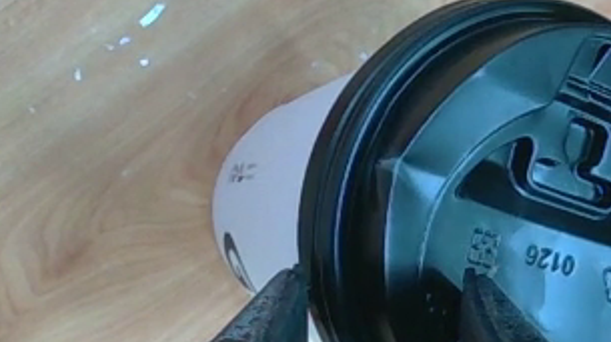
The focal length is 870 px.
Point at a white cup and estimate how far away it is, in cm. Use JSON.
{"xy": [259, 183], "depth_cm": 21.5}
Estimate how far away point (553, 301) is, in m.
0.159
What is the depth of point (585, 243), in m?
0.161
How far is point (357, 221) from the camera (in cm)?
14.4
